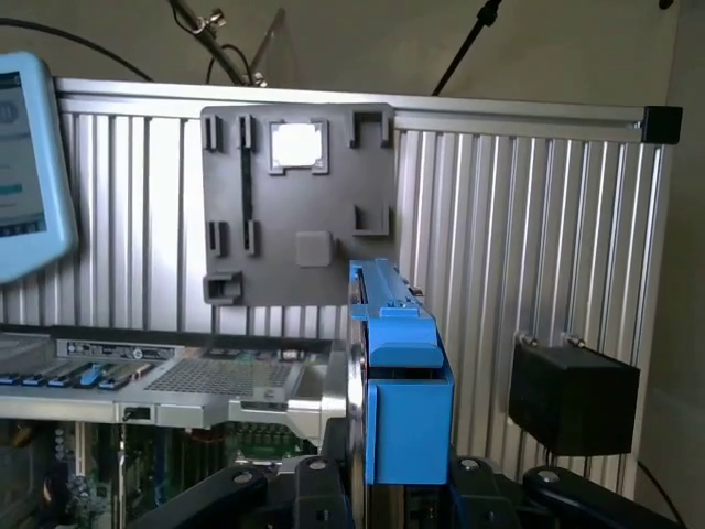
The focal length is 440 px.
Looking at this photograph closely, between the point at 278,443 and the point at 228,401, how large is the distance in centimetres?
16.8

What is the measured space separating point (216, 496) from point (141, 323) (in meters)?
0.45

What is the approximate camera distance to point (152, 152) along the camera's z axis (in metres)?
0.48

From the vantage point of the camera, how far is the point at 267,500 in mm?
94

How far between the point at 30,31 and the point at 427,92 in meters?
1.18

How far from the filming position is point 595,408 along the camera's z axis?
396 mm

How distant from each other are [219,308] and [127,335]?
0.339ft

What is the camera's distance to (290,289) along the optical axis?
1.574 ft

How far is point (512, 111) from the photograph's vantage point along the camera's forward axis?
468 millimetres

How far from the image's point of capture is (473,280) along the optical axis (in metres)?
0.48

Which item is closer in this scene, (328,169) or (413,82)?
(328,169)

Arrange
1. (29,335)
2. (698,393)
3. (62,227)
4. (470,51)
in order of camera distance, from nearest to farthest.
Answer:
(62,227) < (29,335) < (698,393) < (470,51)

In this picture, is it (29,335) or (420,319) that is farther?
(29,335)

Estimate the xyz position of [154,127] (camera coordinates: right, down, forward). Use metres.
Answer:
(-0.215, -0.156, 0.470)

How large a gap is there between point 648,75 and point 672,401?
3.026 ft

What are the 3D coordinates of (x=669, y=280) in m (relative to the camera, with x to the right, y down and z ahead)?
(0.877, 0.030, 1.184)

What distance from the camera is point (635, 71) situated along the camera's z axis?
1249mm

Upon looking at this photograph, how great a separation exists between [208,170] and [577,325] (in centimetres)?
44.3

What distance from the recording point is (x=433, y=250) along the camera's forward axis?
1.588 feet

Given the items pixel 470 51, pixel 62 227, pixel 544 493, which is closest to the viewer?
pixel 544 493

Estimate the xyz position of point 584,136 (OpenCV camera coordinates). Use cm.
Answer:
(25.4, -14.6, 47.0)

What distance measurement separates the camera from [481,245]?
1.574 feet

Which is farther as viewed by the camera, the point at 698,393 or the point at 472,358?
the point at 698,393
